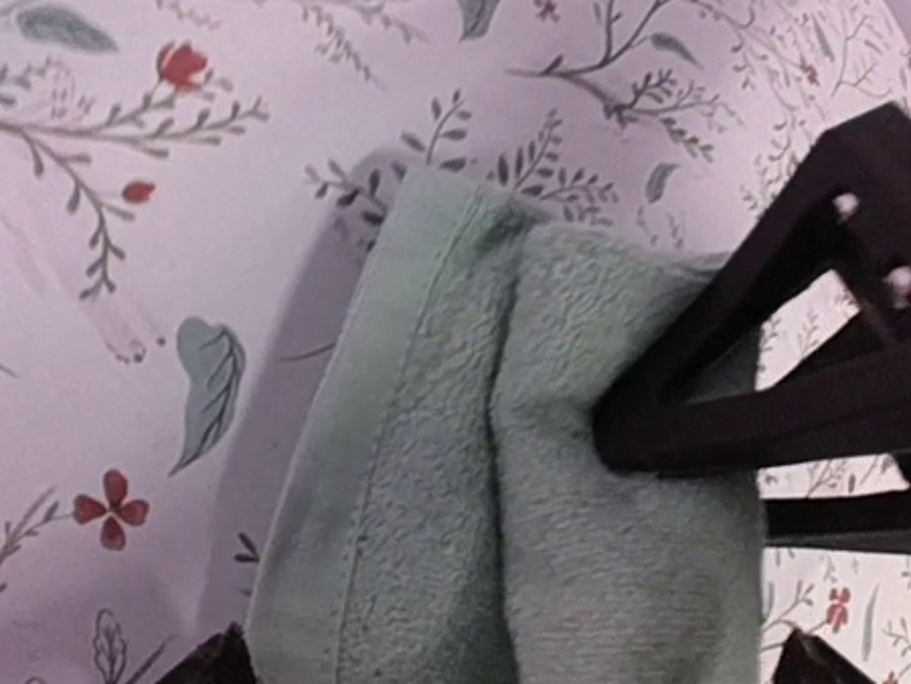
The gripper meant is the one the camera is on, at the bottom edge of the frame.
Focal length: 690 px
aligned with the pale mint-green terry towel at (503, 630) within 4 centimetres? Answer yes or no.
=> Yes.
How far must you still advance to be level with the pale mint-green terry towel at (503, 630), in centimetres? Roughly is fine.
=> 2 centimetres.
